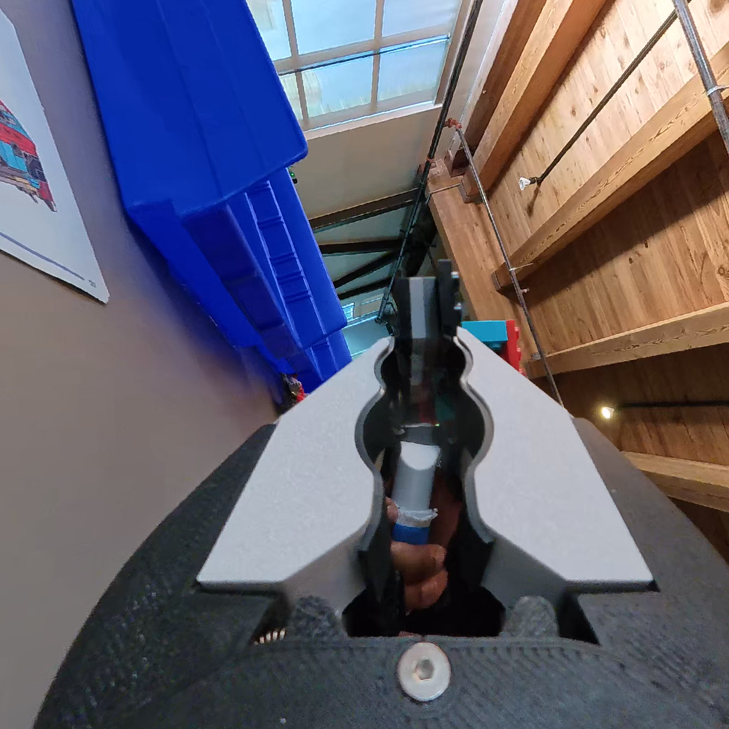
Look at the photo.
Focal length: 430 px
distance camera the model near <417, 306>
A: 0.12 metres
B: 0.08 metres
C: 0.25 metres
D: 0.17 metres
A
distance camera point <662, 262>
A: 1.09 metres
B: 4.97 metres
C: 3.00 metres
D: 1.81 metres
C
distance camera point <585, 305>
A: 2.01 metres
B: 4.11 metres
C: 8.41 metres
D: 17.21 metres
B
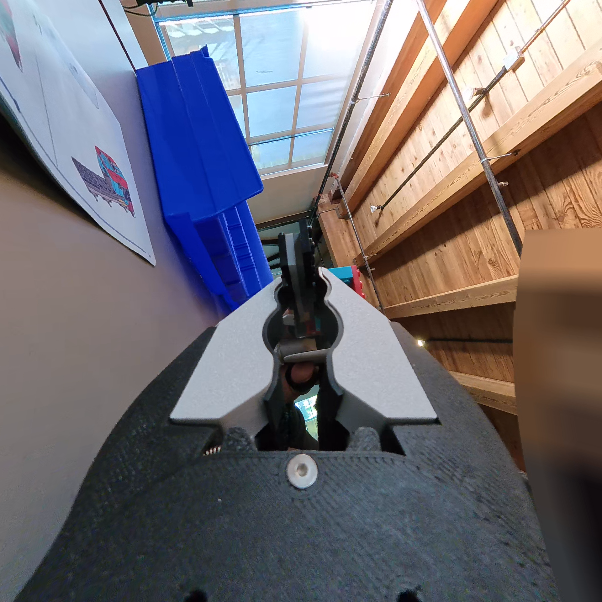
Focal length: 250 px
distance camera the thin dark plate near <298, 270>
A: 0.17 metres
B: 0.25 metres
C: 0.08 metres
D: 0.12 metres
D
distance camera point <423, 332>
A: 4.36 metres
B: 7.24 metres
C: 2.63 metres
A
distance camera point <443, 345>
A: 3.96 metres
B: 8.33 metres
A
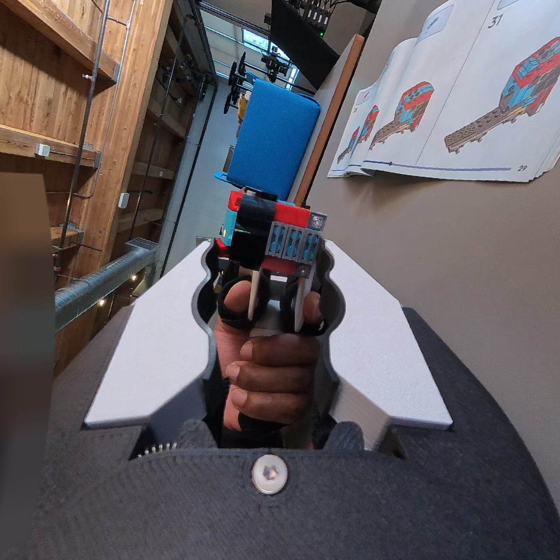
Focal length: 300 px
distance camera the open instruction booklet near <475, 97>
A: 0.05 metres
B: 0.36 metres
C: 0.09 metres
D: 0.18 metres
D
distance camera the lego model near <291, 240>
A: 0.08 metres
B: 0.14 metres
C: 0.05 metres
B
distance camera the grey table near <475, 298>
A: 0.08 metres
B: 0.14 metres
B
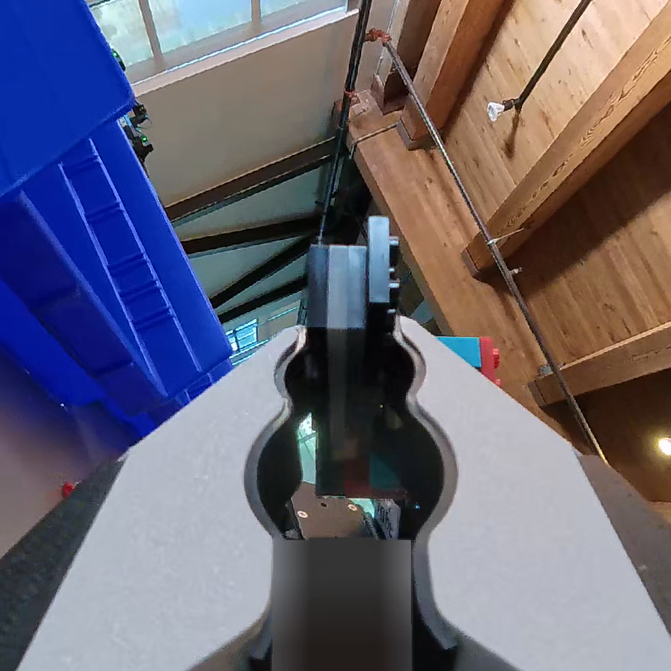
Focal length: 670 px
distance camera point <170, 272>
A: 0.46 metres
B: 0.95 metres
A
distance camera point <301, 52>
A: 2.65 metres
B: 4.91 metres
B
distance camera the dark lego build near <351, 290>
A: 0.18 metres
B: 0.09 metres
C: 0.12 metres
C
